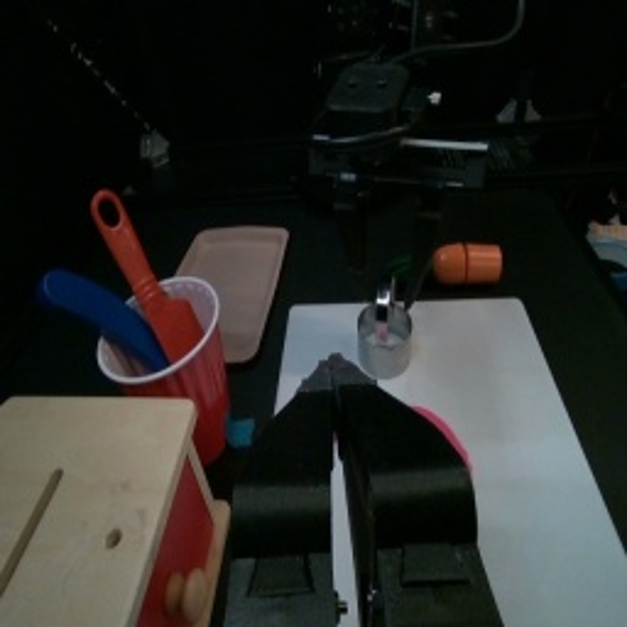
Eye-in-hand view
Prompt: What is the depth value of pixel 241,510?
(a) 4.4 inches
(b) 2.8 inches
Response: b

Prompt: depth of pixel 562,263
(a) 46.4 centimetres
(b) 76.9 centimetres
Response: a

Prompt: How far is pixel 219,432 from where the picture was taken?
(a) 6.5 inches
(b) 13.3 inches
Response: b

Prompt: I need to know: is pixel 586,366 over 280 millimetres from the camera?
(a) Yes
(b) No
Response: a

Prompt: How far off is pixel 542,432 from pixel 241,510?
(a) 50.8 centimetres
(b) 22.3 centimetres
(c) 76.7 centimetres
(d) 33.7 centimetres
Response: d

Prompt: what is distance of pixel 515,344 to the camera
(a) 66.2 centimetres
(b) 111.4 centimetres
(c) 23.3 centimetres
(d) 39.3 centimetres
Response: d

